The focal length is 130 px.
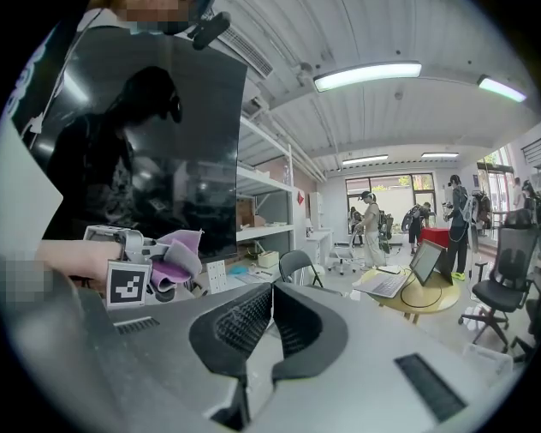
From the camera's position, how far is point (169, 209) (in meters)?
0.244

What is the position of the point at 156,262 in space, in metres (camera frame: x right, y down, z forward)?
(-0.216, 0.085, 0.190)

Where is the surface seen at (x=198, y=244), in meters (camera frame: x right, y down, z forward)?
(-0.165, 0.063, 0.269)

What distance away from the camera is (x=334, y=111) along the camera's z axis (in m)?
1.900

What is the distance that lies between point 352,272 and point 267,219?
7.911 ft

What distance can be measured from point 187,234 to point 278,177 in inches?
120.97

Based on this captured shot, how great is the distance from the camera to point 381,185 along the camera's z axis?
4037 millimetres

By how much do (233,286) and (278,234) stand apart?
95.5 cm

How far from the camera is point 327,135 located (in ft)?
8.885

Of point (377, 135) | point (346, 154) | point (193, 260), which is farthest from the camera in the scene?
point (346, 154)

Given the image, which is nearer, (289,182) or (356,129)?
(289,182)

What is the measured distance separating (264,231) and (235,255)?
0.724 m

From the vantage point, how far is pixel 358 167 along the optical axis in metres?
4.449

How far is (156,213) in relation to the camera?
0.736ft

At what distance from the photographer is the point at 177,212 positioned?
0.847 ft

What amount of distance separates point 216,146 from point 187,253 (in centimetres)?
27.8

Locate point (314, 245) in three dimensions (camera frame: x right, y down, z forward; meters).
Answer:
(0.829, 0.547, 2.319)

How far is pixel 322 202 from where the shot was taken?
4.951 meters

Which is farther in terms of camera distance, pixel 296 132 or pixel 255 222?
pixel 296 132

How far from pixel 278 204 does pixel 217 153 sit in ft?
4.781

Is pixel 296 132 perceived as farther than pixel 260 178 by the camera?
Yes

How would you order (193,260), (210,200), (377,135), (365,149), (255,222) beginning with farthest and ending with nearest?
1. (365,149)
2. (377,135)
3. (255,222)
4. (210,200)
5. (193,260)

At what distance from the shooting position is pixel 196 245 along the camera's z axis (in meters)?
0.266
